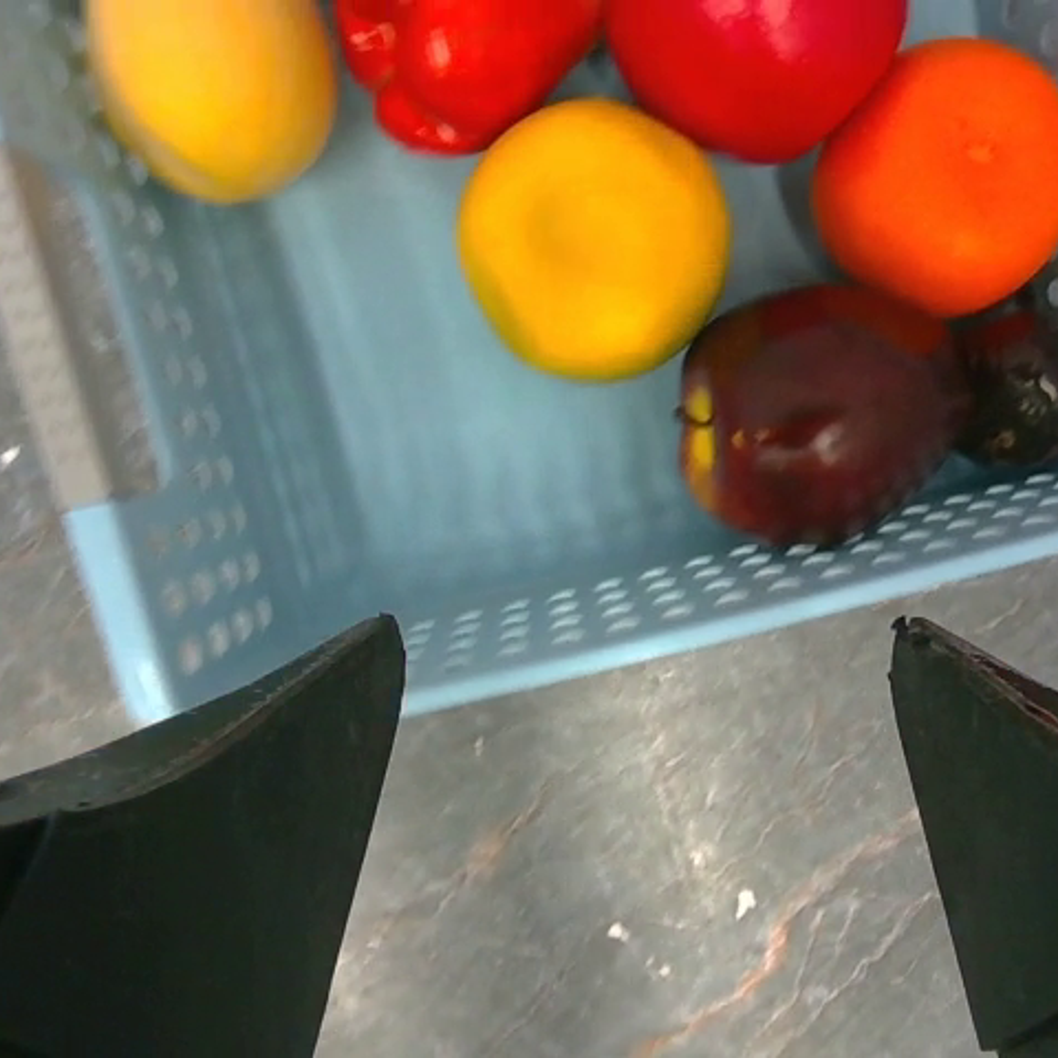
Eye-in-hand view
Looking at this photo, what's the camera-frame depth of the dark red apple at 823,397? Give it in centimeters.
22.7 centimeters.

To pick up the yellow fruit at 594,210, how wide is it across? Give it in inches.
2.9 inches.

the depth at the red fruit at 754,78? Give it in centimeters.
21.8 centimeters.

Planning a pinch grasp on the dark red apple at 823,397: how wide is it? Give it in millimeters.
82 millimeters.

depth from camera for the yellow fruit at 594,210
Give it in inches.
8.7 inches.

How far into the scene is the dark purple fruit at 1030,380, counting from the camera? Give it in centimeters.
25.6 centimeters.

